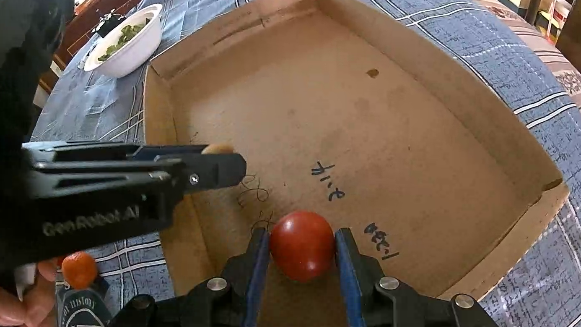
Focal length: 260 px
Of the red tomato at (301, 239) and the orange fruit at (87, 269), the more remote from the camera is the orange fruit.
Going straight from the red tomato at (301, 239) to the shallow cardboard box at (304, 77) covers 6 in.
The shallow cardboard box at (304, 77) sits 8 in from the camera.
